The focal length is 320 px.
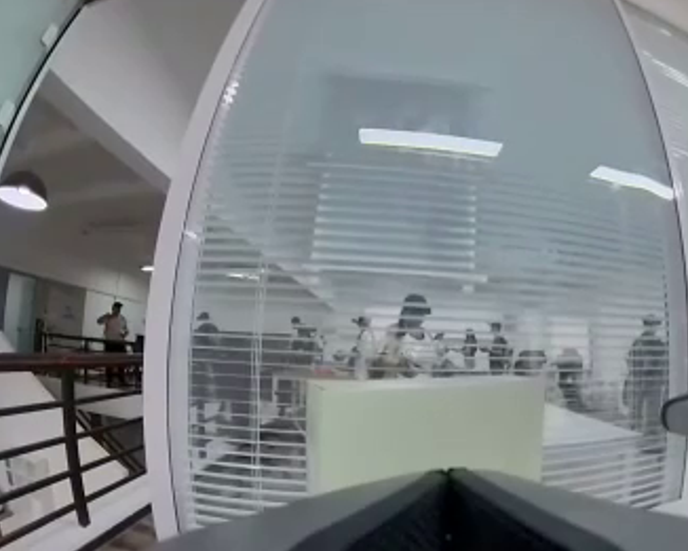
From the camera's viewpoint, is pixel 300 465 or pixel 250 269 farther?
pixel 250 269

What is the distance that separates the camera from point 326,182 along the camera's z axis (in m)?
0.601

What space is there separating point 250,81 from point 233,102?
0.209 ft

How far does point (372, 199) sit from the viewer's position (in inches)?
23.00

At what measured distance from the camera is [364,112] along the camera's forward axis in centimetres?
62.7

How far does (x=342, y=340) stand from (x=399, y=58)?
0.621 metres

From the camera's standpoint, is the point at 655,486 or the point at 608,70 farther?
the point at 608,70

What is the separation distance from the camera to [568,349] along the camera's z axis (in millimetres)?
475

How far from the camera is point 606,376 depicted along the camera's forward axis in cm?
44.8

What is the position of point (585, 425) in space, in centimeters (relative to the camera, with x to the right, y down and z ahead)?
(44.2, 28.0, 43.7)

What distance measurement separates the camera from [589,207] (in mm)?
522

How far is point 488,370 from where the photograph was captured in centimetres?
49.5

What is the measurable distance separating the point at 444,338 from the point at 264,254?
0.348 m

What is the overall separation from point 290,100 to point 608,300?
0.767 m

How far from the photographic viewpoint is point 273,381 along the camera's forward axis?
535 mm

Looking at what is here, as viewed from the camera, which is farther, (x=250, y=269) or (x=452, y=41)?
(x=452, y=41)

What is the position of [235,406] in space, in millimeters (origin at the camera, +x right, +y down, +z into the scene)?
(-196, 218, 532)
